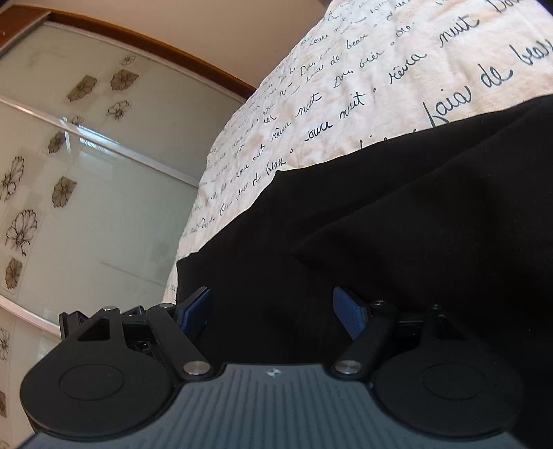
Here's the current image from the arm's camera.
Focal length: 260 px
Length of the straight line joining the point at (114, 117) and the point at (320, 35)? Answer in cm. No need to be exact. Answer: 106 cm
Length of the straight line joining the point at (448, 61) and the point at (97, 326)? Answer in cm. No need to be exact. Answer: 25 cm
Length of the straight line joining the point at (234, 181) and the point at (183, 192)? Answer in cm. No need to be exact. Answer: 69 cm
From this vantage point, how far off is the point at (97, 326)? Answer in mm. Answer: 70 mm
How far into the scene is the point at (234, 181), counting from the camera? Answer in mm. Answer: 457 mm
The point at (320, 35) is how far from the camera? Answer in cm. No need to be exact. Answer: 38 cm
